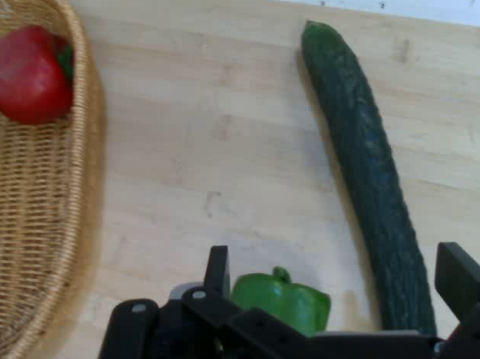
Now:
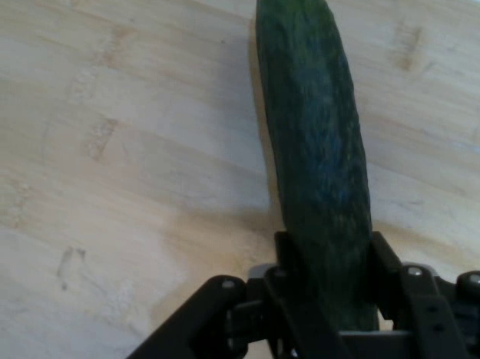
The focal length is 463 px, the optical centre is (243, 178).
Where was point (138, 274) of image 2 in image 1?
[256, 201]
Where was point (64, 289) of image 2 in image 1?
[210, 217]
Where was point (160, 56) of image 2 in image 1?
[252, 76]
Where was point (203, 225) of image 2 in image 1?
[292, 168]
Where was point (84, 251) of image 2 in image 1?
[220, 193]
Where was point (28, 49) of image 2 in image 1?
[171, 84]
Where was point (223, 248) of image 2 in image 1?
[307, 179]
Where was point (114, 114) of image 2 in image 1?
[228, 112]
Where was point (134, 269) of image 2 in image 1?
[253, 198]
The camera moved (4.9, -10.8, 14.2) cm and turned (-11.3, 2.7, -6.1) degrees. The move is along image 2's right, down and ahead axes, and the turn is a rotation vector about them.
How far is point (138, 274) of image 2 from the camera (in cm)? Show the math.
In image 1: (256, 201)
Lens distortion: small
Without the rotation = (256, 201) rotated by (11.3, -2.7, 6.1) degrees = (237, 109)
Disparity in y = 109 - 274 = -165 px
Pixels from centre = 109 - 178 = -69 px
Depth = (focal length * move down - pixels from centre * move ahead) / disparity = (463 * (-10.8) - (-69) * 14.2) / (-165) = (-5000.4 - (-979.8)) / (-165) = -4020.6 / (-165) = 24.4 cm
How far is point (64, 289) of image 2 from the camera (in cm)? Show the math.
In image 1: (210, 217)
Lens distortion: small
Without the rotation = (210, 217) rotated by (11.3, -2.7, 6.1) degrees = (189, 121)
Disparity in y = 121 - 289 = -168 px
Pixels from centre = 121 - 178 = -57 px
Depth = (focal length * move down - pixels from centre * move ahead) / disparity = (463 * (-10.8) - (-57) * 14.2) / (-168) = (-5000.4 - (-809.4)) / (-168) = -4191 / (-168) = 24.9 cm
